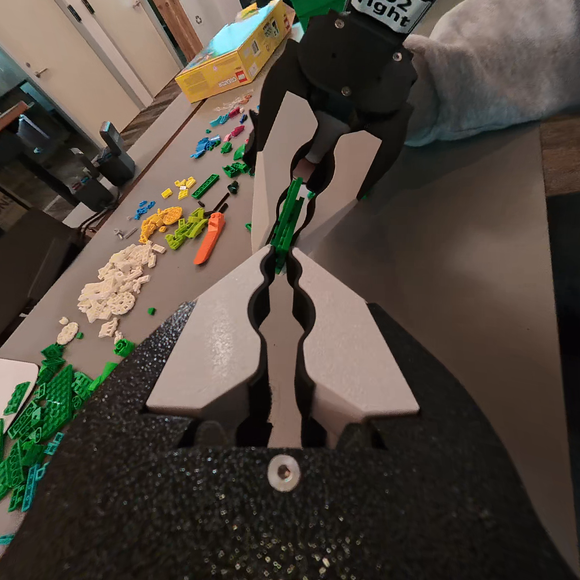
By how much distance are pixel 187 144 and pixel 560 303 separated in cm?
61.1

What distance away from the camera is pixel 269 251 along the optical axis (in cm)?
12.3

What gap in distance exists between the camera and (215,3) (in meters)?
3.351

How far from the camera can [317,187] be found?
0.201 metres

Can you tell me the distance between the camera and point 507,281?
182 mm

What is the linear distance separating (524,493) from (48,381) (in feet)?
1.311

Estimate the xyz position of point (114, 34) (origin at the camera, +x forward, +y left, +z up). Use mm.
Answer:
(3480, 2322, 3373)

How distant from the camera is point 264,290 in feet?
0.337

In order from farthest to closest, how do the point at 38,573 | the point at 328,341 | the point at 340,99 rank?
the point at 340,99 → the point at 328,341 → the point at 38,573

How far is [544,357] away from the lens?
0.155m

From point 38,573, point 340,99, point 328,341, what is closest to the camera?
point 38,573

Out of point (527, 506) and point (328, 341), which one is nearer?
point (527, 506)

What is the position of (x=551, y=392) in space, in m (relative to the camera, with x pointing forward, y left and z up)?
(0.147, -0.130, -0.050)

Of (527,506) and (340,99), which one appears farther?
(340,99)

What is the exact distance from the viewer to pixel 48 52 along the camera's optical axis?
2.955 m

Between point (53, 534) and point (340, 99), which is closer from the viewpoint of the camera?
point (53, 534)

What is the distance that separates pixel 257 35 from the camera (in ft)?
1.889

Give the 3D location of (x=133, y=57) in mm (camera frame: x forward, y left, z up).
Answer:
(3710, 2196, 3256)

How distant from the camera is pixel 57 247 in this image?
1.417 ft

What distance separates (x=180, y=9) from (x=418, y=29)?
12.264 feet

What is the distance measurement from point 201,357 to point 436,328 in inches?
6.24

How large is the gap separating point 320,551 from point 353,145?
7.10 inches

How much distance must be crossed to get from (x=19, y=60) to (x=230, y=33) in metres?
3.794
